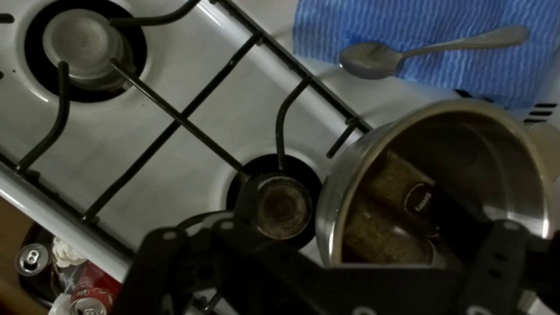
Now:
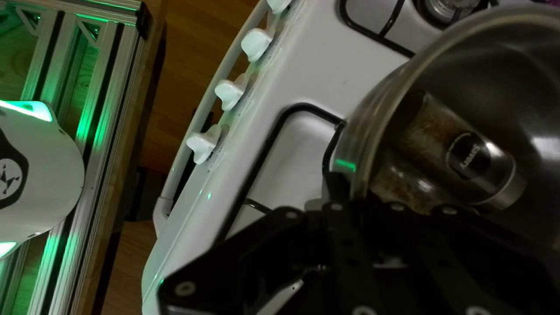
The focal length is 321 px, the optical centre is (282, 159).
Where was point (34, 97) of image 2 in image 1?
out of view
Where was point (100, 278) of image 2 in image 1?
out of view
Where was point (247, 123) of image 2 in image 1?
out of view
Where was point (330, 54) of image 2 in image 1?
out of view
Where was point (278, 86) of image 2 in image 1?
out of view
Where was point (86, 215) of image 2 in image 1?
out of view
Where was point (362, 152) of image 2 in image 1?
moved
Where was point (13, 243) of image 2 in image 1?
out of view
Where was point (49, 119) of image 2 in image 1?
out of view
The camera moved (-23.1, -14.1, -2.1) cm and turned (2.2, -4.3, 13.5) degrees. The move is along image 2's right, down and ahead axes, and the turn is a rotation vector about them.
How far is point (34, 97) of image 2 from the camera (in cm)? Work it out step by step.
Same point in image 1: out of view, so can't triangulate
Depth by eye ~ 40.0 cm
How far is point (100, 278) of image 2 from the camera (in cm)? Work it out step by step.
Same point in image 1: out of view, so can't triangulate
Depth by eye ~ 42.9 cm
